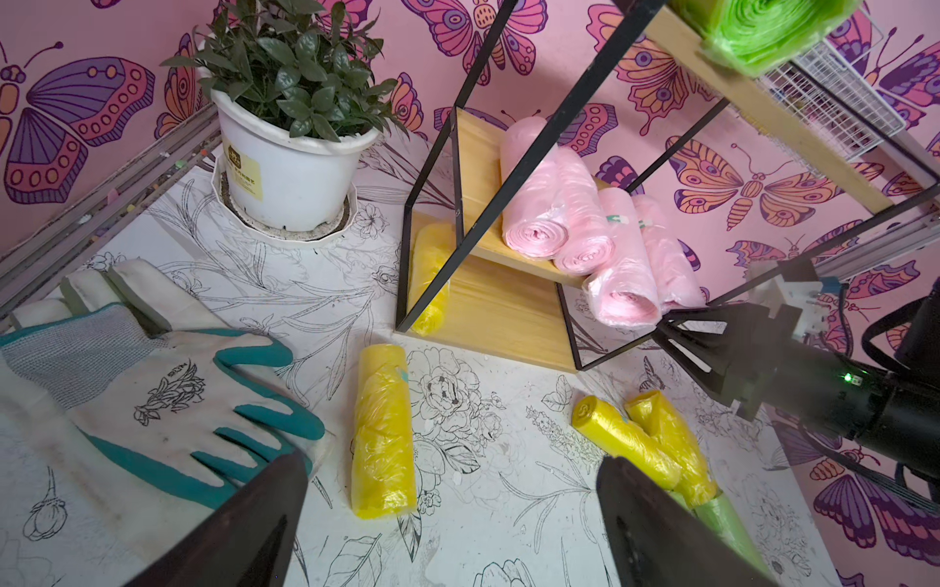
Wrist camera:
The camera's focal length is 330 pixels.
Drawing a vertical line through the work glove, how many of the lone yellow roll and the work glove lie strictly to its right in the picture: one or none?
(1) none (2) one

2

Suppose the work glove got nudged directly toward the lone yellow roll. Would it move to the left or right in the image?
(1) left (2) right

2

